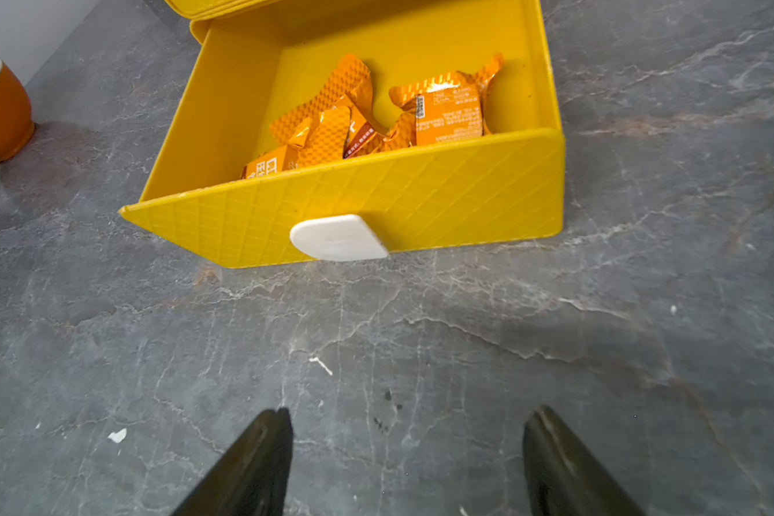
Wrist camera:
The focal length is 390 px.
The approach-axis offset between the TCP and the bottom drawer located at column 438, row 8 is 22.9 centimeters.
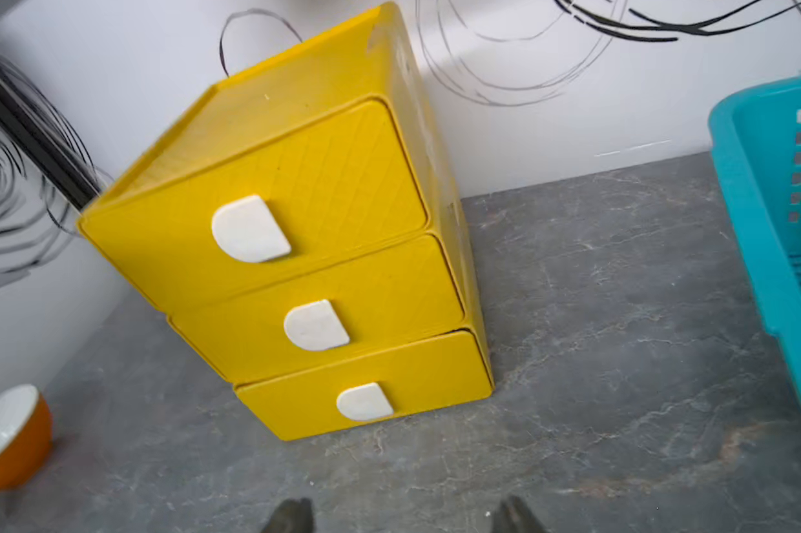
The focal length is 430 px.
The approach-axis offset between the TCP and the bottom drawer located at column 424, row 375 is 18.0 centimeters.
